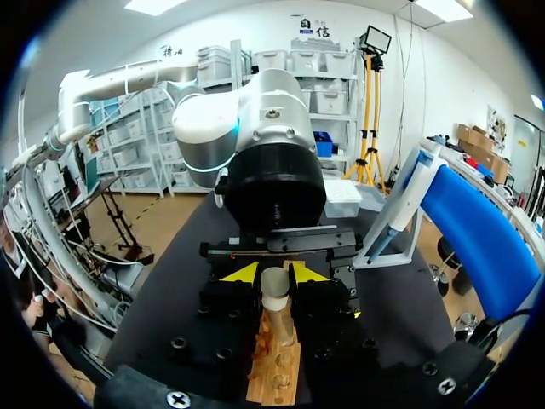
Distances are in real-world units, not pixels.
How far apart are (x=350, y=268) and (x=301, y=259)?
0.876 ft

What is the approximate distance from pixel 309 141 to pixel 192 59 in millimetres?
512

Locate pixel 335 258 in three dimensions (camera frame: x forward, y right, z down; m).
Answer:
(0.142, 0.050, 0.050)

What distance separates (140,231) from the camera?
63.82 inches

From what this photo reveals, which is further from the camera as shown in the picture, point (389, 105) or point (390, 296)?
point (389, 105)

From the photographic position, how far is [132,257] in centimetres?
122.8

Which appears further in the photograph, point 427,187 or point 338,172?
point 338,172

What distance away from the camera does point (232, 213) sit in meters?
0.122

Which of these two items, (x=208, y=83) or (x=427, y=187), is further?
(x=208, y=83)

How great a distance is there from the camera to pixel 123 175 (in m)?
2.359

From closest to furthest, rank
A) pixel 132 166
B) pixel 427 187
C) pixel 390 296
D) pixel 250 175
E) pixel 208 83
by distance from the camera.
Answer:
1. pixel 250 175
2. pixel 427 187
3. pixel 390 296
4. pixel 208 83
5. pixel 132 166

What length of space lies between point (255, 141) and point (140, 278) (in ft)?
3.821

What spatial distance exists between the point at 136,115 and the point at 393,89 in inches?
151.35

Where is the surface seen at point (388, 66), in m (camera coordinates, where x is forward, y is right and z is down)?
(1.474, 1.442, -1.710)

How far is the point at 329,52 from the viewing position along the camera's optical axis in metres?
1.195

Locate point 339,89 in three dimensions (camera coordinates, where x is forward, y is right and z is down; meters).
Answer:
(1.253, 0.537, -0.939)

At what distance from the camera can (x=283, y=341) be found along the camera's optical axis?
163 mm

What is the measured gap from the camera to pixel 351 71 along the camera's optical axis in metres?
1.258

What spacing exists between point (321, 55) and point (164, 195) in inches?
105.10

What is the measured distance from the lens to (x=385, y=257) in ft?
1.132

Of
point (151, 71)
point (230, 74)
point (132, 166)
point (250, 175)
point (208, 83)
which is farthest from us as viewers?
point (132, 166)

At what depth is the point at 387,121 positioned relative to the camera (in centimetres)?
187.3

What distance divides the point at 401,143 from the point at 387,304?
99.13 inches
